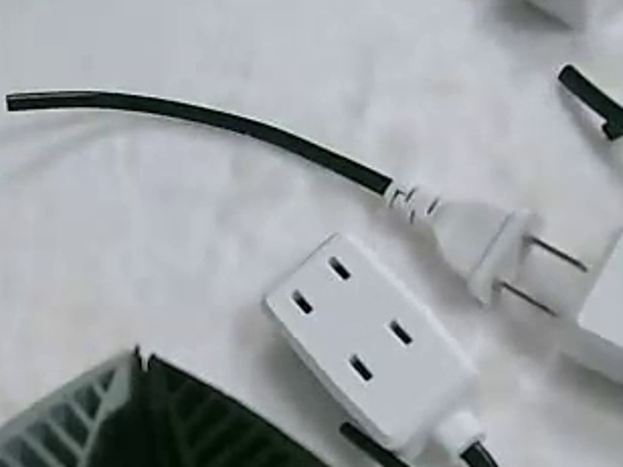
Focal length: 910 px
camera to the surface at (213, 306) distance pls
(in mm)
245mm

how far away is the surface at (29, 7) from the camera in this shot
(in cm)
32.3cm

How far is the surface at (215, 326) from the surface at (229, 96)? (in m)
0.076m

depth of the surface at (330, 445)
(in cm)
22.0cm

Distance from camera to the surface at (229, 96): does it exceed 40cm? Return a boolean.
false

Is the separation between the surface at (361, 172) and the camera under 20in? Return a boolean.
true

